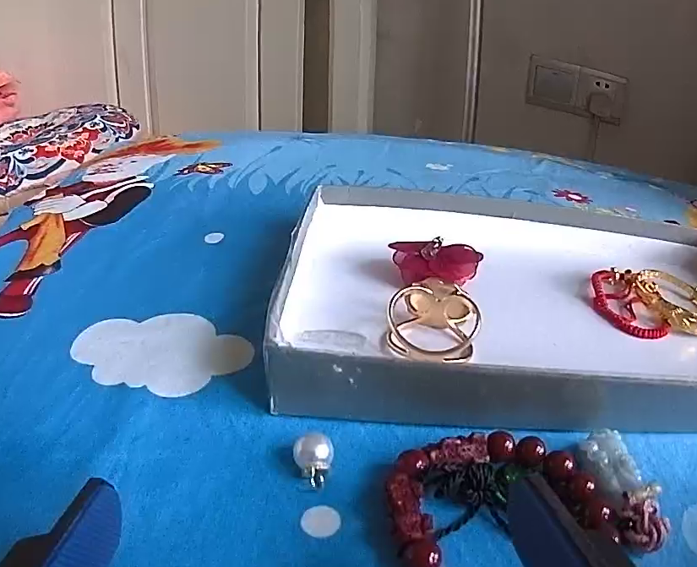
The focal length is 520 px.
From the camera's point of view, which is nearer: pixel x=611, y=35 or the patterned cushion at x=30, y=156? The patterned cushion at x=30, y=156.
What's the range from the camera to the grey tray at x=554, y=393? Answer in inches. 7.0 in.
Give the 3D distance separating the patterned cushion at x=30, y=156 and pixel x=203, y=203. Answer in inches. 15.9 in.
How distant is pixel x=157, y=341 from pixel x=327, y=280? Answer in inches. 3.7 in.
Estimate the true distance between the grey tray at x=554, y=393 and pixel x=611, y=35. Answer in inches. 32.1 in.
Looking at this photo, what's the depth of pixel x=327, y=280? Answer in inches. 10.7 in.
